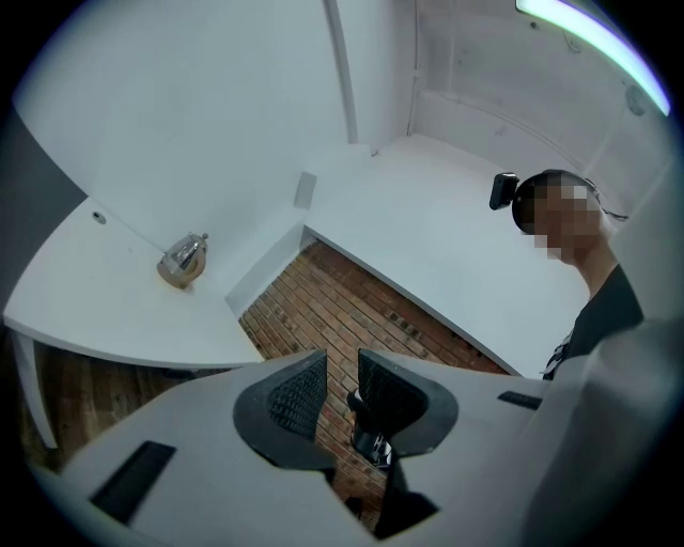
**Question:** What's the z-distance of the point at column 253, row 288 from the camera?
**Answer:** 93 centimeters

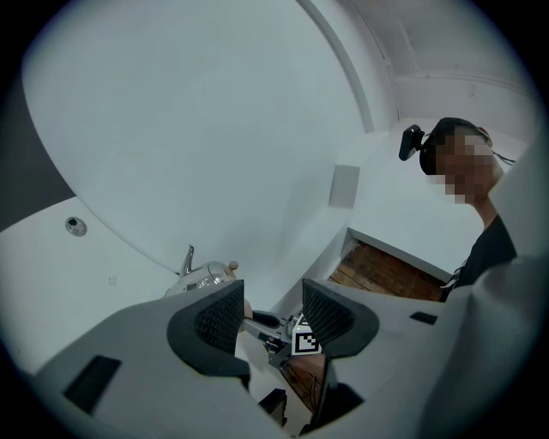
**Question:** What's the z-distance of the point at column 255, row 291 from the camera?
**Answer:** 58 centimeters

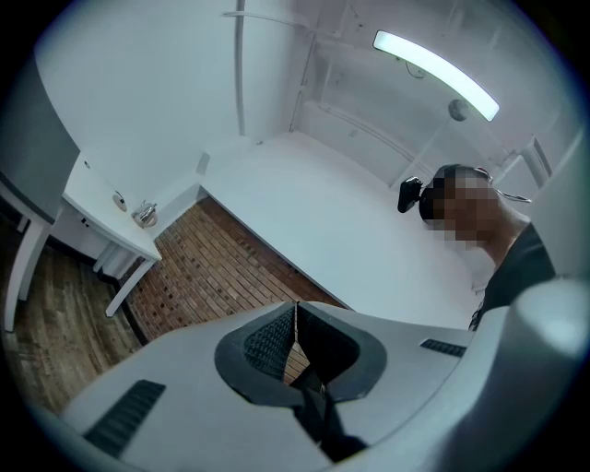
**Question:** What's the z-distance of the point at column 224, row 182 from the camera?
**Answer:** 124 centimeters

